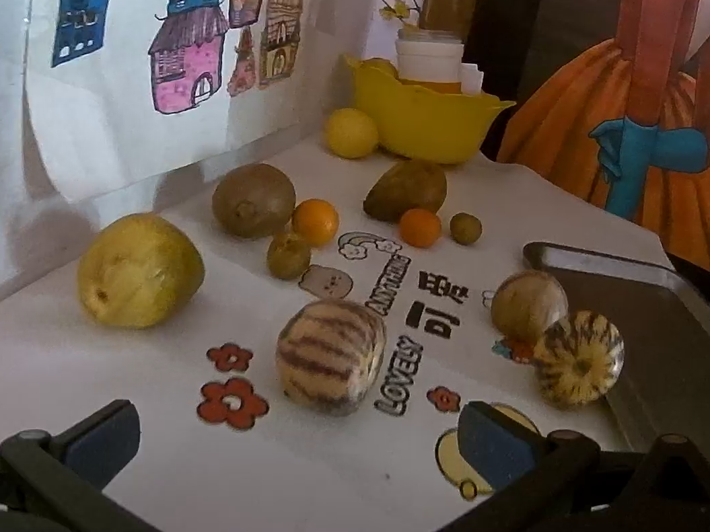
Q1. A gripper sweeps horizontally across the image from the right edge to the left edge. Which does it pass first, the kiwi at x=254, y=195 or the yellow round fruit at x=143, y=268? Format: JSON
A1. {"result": "the kiwi"}

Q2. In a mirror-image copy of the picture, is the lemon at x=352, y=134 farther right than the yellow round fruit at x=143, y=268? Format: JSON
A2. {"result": "no"}

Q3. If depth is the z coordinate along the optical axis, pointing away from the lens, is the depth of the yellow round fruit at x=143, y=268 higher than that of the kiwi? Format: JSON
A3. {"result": "no"}

